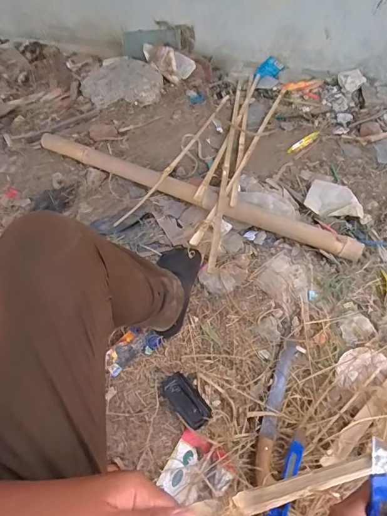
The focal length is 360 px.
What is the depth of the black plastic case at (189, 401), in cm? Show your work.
Edge pixels: (167, 377), (204, 425)
Physical size ≈ 12.0 cm
Size in pixels = sqrt((204 - 167)^2 + (425 - 377)^2) = 61 px
Depth = focal length * physical size / size in pixels = 360 * 12.0 / 61 = 70.8 cm
